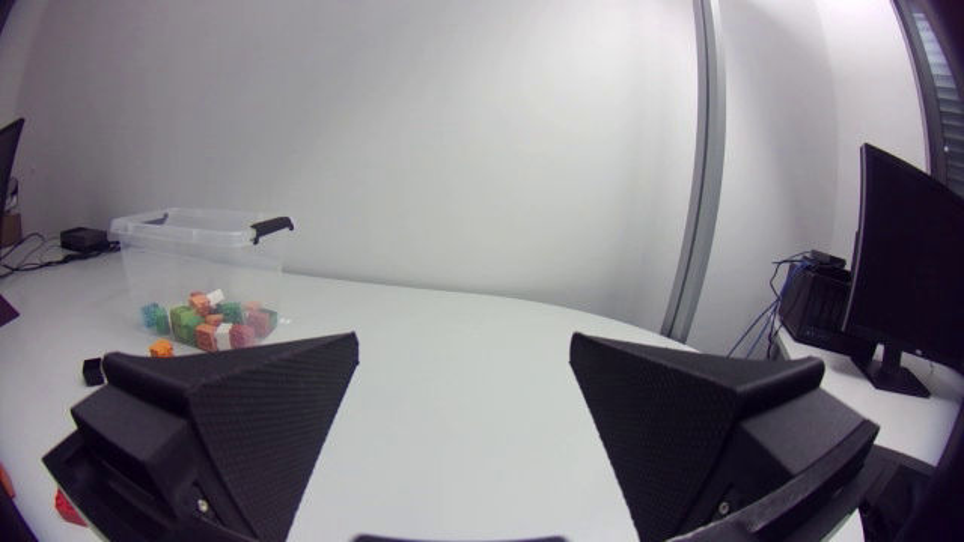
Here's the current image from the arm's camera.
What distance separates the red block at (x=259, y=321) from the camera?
~0.418 m
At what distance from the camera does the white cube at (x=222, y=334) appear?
~0.360 m
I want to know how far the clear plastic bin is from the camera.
~0.336 m
